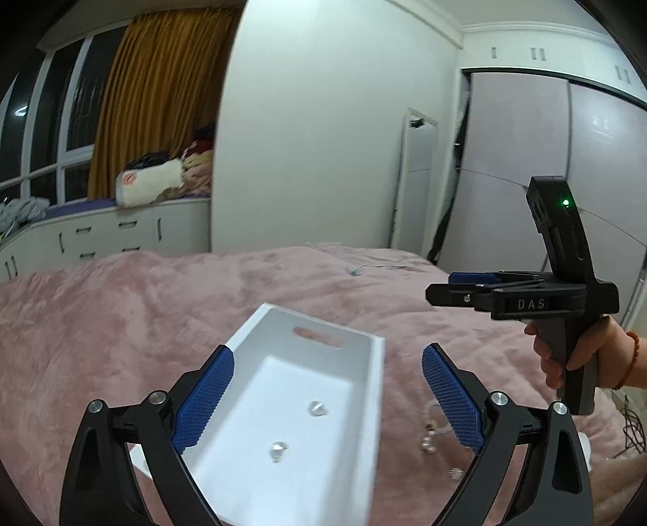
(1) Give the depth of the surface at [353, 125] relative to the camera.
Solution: 125.3 centimetres
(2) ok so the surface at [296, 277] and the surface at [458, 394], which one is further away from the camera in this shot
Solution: The surface at [296, 277]
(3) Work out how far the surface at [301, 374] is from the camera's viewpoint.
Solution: 37.7 centimetres
